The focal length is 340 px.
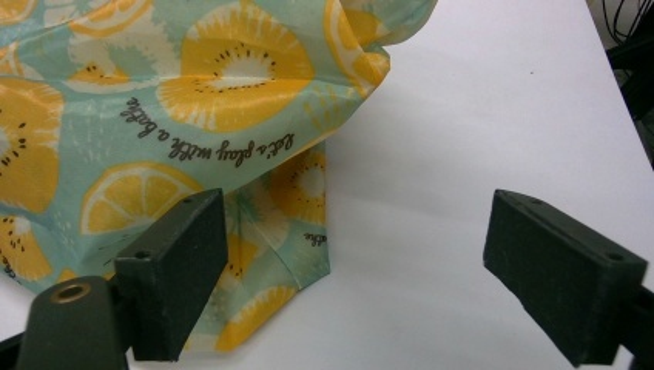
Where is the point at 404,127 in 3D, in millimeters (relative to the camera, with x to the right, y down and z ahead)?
(48, -35, 203)

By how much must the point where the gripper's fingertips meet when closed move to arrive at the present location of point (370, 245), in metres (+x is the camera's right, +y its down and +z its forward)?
(0.012, 0.022, 0.046)

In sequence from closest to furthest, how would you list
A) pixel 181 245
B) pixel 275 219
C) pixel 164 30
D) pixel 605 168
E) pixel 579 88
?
pixel 181 245 < pixel 164 30 < pixel 275 219 < pixel 605 168 < pixel 579 88

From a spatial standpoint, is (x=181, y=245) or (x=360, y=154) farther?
(x=360, y=154)

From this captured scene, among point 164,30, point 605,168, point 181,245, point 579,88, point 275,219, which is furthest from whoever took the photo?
point 579,88

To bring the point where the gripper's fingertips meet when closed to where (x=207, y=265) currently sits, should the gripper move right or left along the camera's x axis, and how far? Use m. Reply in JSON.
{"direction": "left", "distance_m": 0.038}

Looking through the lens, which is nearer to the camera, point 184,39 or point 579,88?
point 184,39

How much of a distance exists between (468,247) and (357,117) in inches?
3.91

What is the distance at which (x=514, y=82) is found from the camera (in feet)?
0.752

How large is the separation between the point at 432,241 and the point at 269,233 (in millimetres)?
77

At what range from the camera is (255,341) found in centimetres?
13.3

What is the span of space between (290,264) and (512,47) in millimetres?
238

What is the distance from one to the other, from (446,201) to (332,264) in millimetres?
68

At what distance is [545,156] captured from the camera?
191mm

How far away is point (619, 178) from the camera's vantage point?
0.182 m

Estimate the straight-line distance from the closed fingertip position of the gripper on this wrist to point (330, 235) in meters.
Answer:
0.053

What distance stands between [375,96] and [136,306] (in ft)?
0.620

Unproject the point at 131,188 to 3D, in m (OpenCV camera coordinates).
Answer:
(-0.052, 0.001, 0.089)

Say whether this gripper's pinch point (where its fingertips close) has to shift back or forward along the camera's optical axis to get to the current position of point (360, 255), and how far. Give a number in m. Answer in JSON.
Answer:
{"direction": "forward", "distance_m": 0.043}

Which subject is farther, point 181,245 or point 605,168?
point 605,168

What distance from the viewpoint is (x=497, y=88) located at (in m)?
0.225

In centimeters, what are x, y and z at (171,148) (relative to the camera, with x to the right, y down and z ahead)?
(-4.1, -1.0, 8.9)

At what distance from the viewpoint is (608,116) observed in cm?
21.0

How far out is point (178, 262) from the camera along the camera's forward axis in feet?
0.229

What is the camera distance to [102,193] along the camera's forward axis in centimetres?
9.8

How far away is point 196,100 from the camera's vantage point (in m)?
0.095

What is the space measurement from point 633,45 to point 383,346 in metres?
1.265
